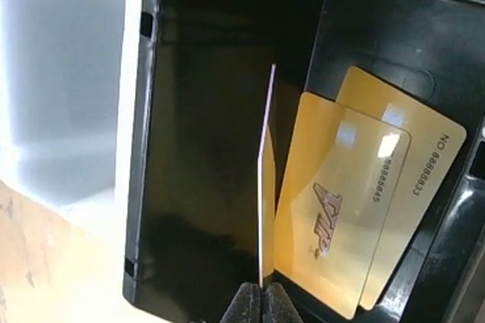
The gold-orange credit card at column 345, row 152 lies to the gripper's right.
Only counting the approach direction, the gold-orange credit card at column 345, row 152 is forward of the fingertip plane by 74 mm.
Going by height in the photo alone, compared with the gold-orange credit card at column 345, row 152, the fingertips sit lower.
